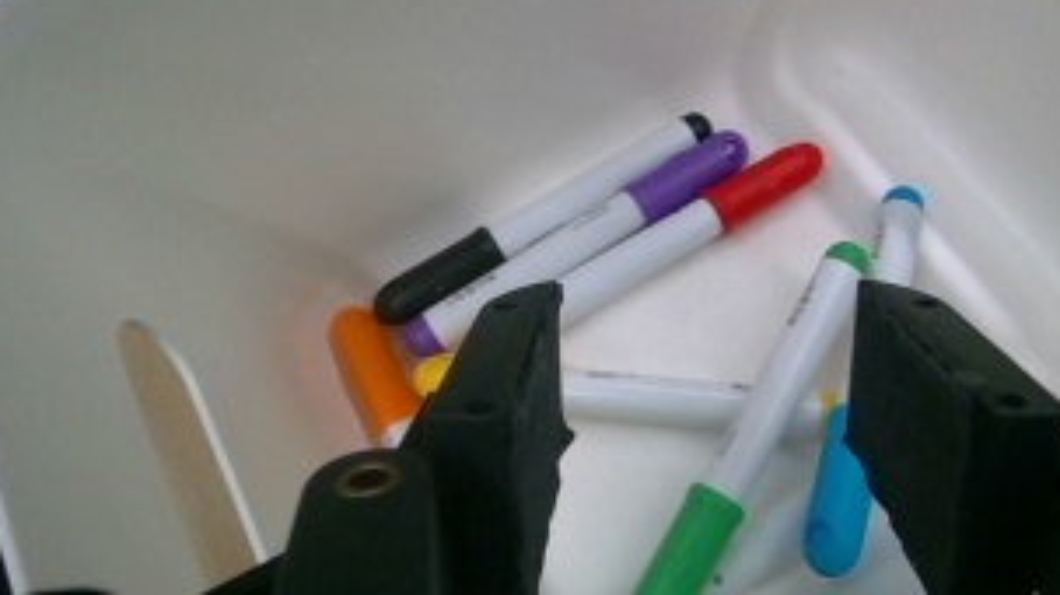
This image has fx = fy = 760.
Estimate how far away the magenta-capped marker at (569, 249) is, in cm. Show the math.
True size ~ 13.0 cm
Edge pixels: (413, 348), (742, 140)
Size in the image = sqrt((742 - 413)**2 + (348 - 140)**2) = 389 px
Depth = focal length * true size / size in the image = 760 * 13.0 / 389 = 25.4 cm
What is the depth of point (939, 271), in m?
0.26
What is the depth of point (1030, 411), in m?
0.07
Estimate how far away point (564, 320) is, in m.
0.25
